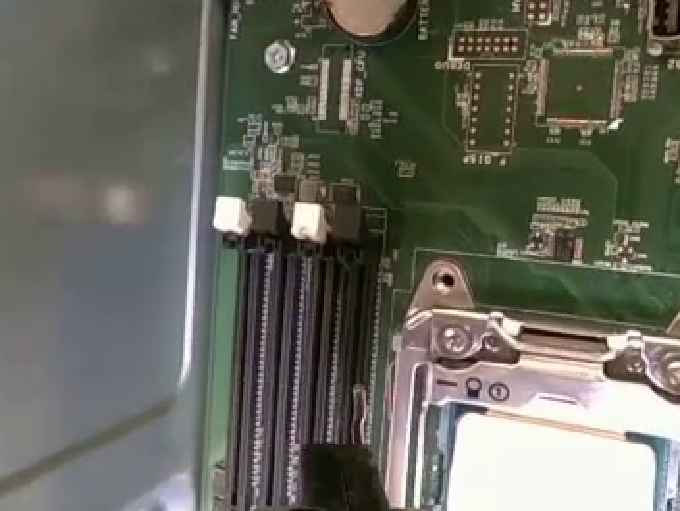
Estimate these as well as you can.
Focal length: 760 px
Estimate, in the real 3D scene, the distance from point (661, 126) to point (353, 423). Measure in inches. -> approx. 3.8in
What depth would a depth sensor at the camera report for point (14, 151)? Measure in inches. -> approx. 5.3in
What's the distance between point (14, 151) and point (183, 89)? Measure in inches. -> approx. 2.3in
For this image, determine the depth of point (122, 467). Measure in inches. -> approx. 7.0in
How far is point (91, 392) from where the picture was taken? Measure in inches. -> approx. 6.5in
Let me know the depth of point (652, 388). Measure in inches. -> approx. 6.4in
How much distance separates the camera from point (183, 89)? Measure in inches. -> approx. 7.4in
